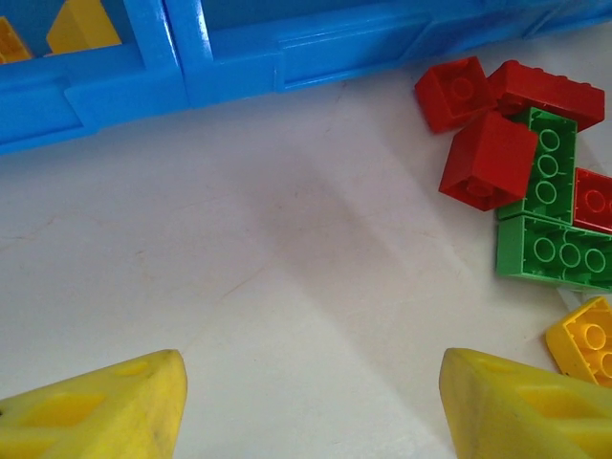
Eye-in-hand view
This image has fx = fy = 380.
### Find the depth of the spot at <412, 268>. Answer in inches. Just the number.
8.0

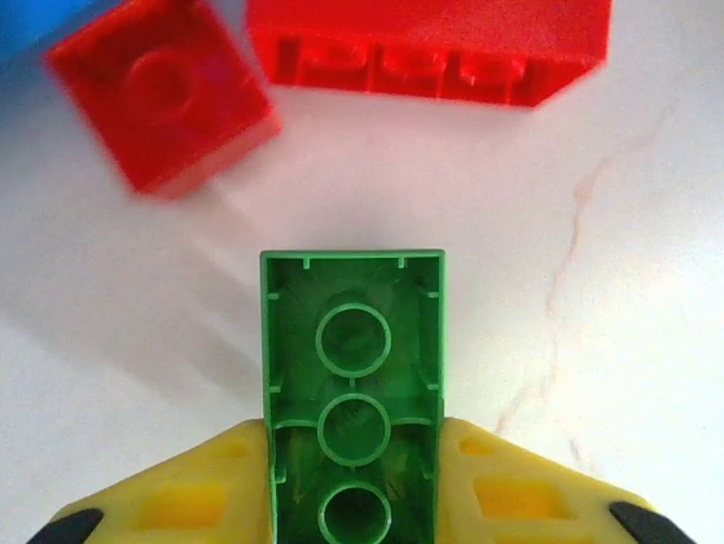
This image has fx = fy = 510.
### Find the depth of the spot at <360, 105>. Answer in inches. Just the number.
4.6

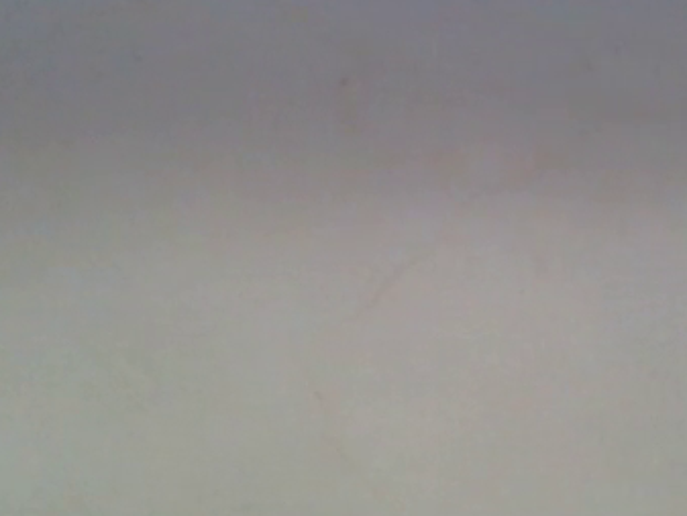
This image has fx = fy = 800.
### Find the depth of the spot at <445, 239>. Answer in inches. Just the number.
8.1

